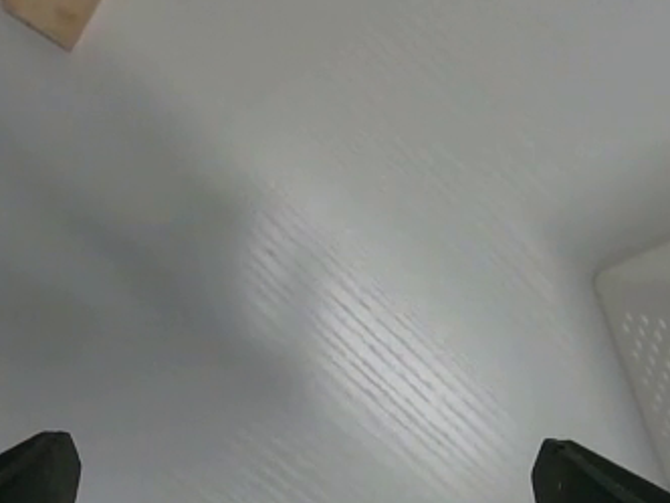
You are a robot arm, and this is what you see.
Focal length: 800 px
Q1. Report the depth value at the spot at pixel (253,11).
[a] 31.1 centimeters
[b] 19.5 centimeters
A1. a

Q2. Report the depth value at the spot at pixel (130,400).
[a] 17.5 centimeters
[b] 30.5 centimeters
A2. b

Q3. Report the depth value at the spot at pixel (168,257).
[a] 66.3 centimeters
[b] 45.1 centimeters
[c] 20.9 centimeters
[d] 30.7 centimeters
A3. d

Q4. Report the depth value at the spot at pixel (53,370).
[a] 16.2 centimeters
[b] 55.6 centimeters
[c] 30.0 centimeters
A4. c

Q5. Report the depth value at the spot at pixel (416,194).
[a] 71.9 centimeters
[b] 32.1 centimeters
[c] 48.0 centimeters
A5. b

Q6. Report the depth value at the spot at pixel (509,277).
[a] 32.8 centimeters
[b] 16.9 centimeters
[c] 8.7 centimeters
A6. a

